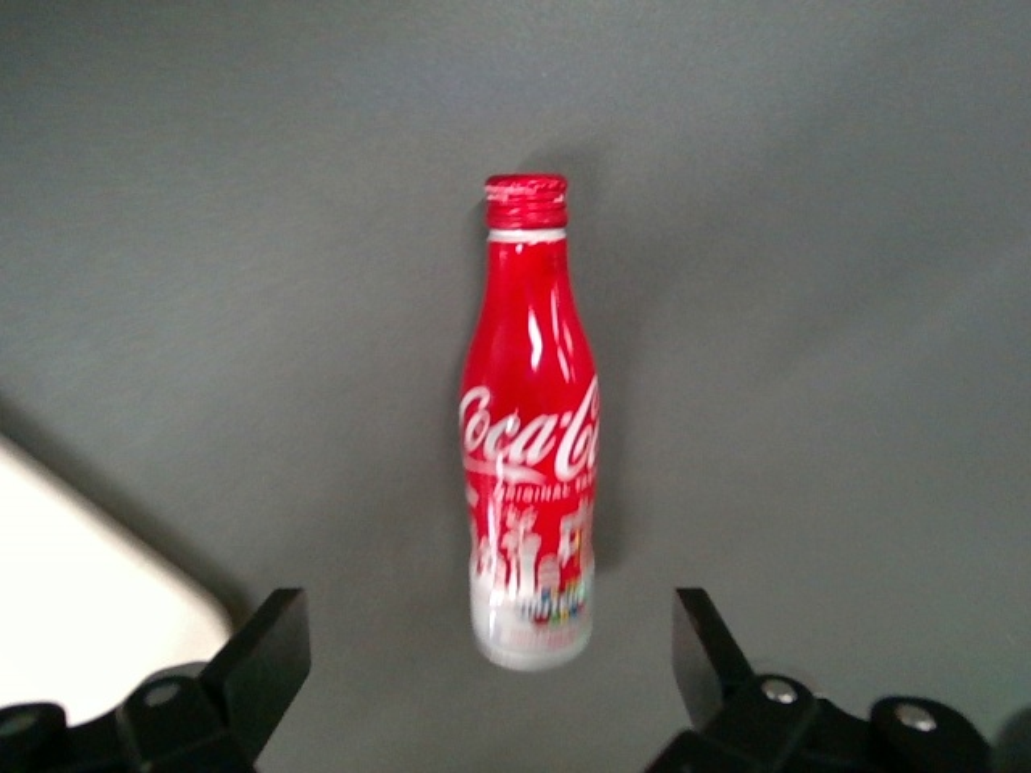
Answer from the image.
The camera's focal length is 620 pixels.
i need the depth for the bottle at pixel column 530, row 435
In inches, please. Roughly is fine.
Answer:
9 in.
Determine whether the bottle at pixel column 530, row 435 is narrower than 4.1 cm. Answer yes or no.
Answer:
No.
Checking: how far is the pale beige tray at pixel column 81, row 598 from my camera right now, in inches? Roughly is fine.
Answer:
11 in.
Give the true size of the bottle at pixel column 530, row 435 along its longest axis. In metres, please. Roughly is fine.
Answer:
0.19 m.
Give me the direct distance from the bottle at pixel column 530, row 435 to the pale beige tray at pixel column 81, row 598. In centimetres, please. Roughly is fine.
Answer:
22 cm.
